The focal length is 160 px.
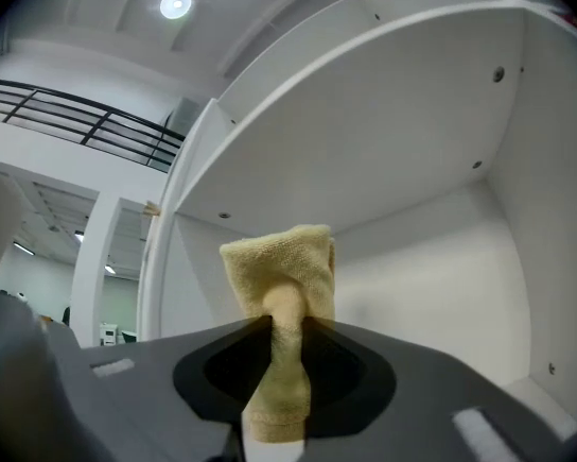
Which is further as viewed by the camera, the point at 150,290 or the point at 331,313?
the point at 150,290

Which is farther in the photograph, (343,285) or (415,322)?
(343,285)

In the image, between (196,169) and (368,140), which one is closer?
(368,140)

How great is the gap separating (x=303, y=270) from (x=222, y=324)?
0.524 ft

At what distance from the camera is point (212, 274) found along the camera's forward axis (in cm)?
19.7

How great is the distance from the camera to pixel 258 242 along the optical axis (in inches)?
3.85

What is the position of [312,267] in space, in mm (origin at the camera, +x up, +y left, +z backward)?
(-22, -15, -96)

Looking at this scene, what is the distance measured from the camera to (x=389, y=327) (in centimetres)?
18.9

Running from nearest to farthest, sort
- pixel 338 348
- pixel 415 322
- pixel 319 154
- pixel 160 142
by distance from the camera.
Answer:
1. pixel 338 348
2. pixel 319 154
3. pixel 415 322
4. pixel 160 142

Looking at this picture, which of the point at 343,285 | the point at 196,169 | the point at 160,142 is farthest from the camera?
the point at 160,142

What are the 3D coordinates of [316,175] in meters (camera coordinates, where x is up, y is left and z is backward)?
(0.053, -0.027, -0.148)

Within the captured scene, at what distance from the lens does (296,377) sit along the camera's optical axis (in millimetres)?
89

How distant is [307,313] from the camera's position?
10.2 cm

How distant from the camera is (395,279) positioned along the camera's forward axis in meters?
0.21

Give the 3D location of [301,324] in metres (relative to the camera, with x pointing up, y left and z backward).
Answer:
(-0.061, -0.009, -0.095)

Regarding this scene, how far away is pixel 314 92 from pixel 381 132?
0.06 metres

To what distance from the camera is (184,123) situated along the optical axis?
207.7cm

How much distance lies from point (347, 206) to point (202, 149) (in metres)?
0.26

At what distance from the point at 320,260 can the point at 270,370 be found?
86 mm

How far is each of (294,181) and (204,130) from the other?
24.8 cm

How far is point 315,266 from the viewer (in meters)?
0.10

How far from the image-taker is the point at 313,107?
0.09 meters

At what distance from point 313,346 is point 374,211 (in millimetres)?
203
